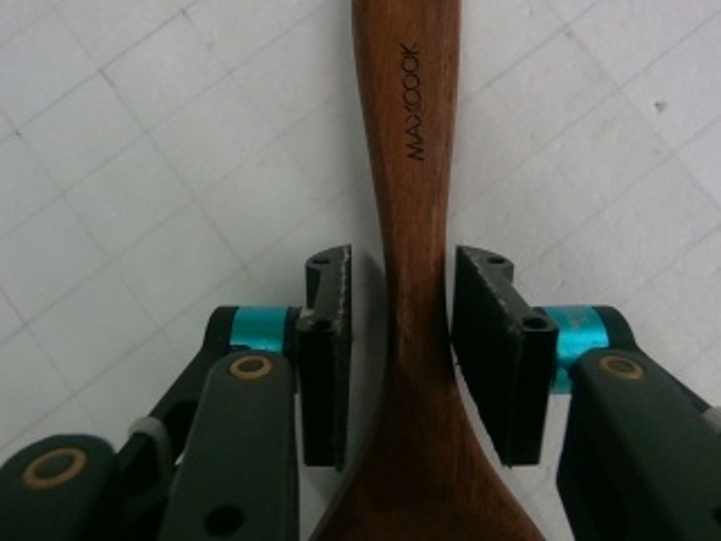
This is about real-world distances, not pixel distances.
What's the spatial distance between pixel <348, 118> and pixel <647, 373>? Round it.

0.08 meters

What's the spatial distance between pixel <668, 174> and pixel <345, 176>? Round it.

0.08 meters

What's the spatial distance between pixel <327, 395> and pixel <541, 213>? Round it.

0.07 meters

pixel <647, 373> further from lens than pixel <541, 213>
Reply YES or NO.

NO

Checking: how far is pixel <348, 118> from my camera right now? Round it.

0.11 meters

